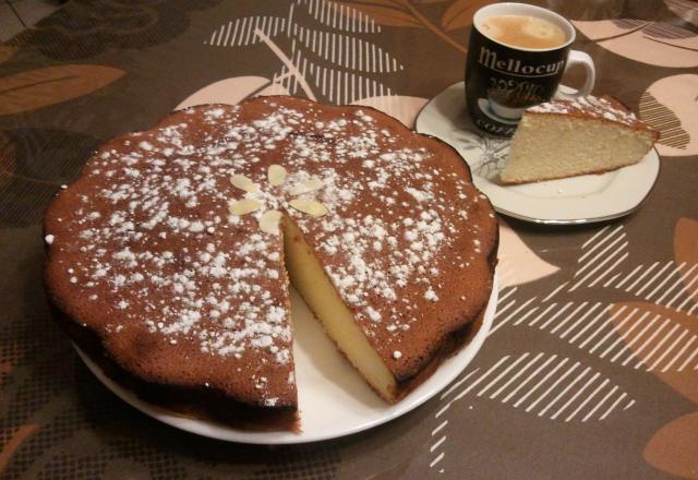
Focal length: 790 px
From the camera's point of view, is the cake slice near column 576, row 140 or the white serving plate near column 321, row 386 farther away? The cake slice is further.
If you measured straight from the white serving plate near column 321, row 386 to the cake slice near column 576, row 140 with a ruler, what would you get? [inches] Roughly 11.2 in in a straight line.
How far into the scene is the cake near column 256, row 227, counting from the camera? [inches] 19.4 in.
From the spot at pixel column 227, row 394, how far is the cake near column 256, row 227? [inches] It's about 4.5 in.
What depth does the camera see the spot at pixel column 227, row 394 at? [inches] 16.7 in or so.
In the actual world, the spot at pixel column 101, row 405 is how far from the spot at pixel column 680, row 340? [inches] Somewhere around 14.5 in.
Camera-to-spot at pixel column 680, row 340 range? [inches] Roughly 20.4 in from the viewpoint.
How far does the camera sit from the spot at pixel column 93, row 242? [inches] The depth is 18.6 in.
